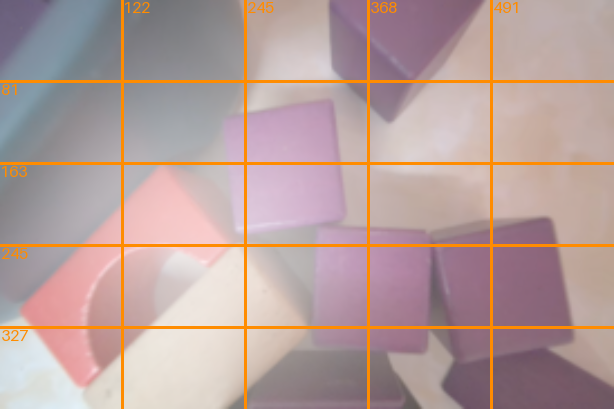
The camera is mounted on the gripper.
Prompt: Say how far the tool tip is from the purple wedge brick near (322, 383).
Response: 1.8 cm.

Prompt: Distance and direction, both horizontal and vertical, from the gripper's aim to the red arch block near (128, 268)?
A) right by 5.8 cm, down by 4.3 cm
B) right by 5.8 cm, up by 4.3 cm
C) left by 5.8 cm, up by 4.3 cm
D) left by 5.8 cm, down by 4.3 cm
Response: C

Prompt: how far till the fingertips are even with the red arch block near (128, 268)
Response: 0.6 cm.

